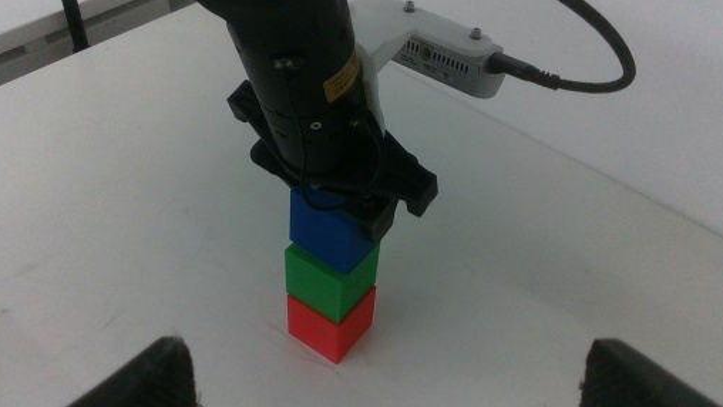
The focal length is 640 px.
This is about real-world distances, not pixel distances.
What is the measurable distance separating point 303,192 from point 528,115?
1.380 ft

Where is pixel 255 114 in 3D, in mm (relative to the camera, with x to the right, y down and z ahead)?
(-62, -52, 372)

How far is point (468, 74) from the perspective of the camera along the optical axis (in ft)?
1.201

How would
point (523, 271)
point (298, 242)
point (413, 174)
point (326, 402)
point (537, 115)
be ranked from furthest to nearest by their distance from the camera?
point (537, 115)
point (523, 271)
point (326, 402)
point (298, 242)
point (413, 174)

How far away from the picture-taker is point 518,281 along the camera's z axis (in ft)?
1.914

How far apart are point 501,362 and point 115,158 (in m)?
0.423

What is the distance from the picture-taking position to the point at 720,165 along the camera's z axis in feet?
2.021

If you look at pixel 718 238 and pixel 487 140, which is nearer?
pixel 718 238

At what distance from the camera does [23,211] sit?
0.591 meters

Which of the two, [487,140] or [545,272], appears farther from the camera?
[487,140]

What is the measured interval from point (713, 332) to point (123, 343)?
1.619 ft

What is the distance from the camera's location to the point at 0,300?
1.703 feet

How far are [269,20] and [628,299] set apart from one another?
1.500ft

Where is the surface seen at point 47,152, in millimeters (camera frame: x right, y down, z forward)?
(-318, -51, 649)

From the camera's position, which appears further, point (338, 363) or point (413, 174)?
point (338, 363)

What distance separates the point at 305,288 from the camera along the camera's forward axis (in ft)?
1.544

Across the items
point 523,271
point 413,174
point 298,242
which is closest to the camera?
point 413,174

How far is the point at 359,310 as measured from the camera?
19.50 inches

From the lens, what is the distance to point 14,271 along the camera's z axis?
1.777 ft

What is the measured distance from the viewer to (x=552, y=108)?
70.4 centimetres

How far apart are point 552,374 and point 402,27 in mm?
315

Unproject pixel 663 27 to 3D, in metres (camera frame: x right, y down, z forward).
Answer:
(0.270, -0.157, 0.586)

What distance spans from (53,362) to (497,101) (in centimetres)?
52.7
